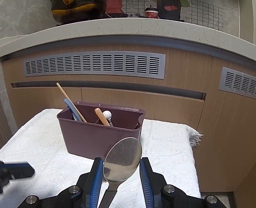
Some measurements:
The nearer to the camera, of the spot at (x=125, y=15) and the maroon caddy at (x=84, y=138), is the maroon caddy at (x=84, y=138).
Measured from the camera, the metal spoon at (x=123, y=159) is 12 centimeters away.
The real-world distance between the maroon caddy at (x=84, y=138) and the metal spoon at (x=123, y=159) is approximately 20 centimeters.
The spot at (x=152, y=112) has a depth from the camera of 50 centimeters.
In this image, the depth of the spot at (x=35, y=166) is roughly 27 centimeters.
